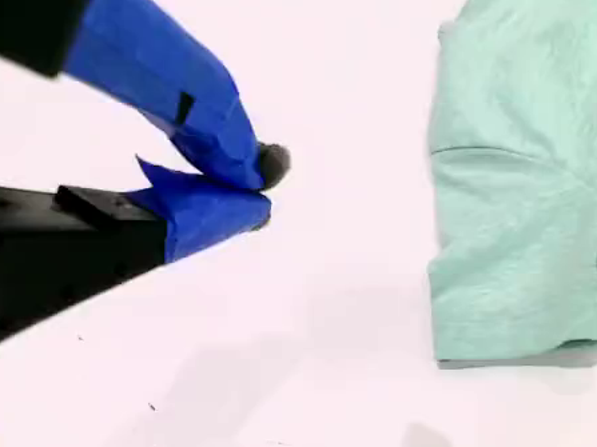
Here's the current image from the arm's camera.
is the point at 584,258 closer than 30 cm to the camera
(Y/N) Y
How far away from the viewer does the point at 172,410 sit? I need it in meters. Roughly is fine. About 0.25 m
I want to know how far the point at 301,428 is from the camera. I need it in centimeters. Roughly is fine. About 20 cm
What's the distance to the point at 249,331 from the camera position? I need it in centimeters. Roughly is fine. About 23 cm
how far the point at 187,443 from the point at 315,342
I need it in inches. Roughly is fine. About 3 in
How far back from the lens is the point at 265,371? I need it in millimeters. About 222 mm
